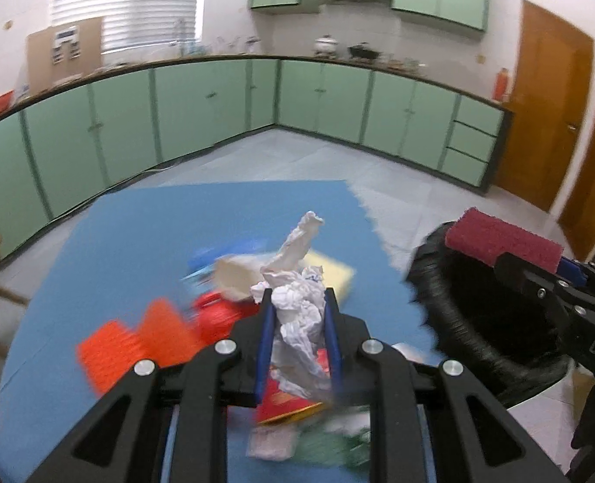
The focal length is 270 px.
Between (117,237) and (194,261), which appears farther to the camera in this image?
(117,237)

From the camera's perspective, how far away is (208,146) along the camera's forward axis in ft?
6.396

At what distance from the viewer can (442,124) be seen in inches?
67.74

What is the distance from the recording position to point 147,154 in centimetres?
150.9

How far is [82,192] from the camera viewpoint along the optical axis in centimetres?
118.9

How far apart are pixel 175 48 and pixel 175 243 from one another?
198.9 cm

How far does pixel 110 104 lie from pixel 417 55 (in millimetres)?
2560

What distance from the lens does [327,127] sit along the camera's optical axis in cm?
230.5

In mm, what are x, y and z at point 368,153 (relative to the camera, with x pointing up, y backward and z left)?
(764, -2192, -621)

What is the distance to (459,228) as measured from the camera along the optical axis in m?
0.154

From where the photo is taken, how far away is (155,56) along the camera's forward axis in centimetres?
134.9

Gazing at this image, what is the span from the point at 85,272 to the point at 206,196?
262 mm

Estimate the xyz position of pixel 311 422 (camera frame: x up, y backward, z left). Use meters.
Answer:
(-0.161, -0.196, -0.012)

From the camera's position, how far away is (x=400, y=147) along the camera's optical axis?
2030 mm

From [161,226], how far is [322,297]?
376 millimetres

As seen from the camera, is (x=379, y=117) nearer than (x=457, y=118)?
No

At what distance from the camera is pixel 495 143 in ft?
5.033

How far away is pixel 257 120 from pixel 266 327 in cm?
254.1

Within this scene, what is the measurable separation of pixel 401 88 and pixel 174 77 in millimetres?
1694

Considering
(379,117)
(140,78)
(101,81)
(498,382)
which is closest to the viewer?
(498,382)

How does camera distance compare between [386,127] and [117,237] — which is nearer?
[117,237]

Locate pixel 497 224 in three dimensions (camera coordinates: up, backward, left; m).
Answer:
(0.010, -0.141, -0.133)

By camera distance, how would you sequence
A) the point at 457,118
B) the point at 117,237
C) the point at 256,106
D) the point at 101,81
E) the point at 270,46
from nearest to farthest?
1. the point at 117,237
2. the point at 101,81
3. the point at 457,118
4. the point at 256,106
5. the point at 270,46
